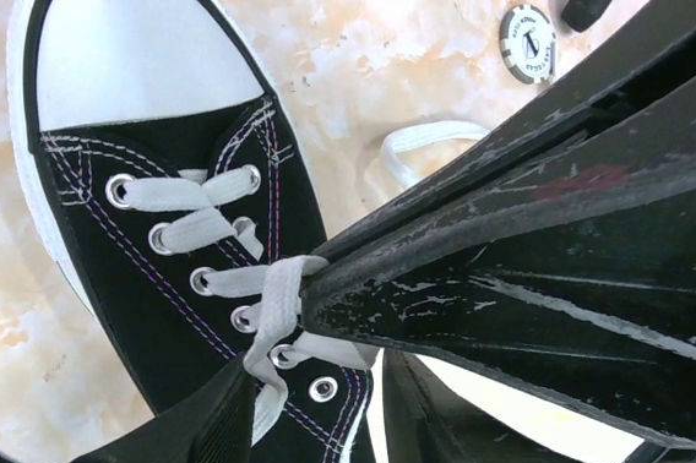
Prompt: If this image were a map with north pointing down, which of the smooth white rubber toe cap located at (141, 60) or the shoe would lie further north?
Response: The shoe

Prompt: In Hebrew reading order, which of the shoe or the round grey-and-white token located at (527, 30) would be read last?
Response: The shoe

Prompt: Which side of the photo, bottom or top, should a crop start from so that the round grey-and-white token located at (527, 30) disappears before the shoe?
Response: Top

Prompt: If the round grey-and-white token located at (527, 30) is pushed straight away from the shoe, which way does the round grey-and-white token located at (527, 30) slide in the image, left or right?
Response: Right

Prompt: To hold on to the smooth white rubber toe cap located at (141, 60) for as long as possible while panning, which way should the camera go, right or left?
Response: Left

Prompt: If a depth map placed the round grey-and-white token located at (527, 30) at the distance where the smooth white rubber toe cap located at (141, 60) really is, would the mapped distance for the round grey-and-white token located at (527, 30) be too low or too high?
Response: Too low

